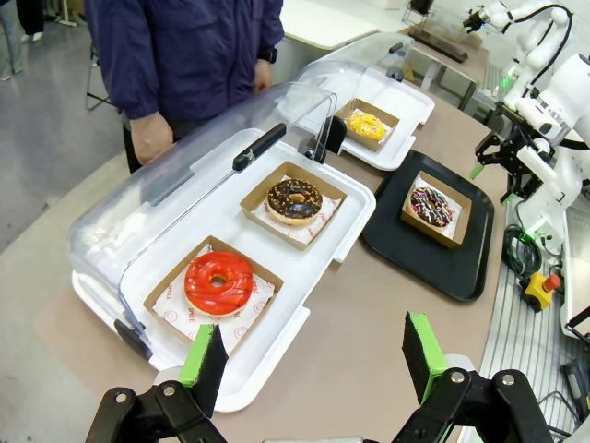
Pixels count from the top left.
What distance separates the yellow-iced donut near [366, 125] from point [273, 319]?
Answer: The distance is about 50.7 cm.
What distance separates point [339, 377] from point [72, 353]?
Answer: The distance is about 36.8 cm.
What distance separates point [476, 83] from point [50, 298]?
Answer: The distance is about 223.1 cm.
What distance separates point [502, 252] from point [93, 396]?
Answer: The distance is about 143.5 cm.
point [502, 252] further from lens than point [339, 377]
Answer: Yes
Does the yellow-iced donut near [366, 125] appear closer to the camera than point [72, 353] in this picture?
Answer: No
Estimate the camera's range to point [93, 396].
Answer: 94.7 cm or so.
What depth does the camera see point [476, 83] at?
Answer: 142.7 cm, roughly.
